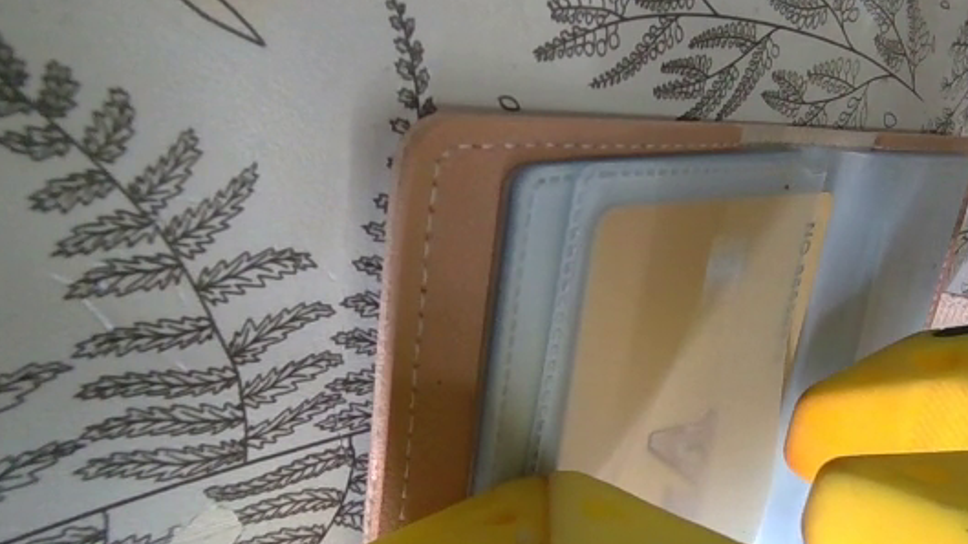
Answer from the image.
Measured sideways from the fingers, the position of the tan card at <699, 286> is 2 centimeters right.
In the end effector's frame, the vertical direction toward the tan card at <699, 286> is up.
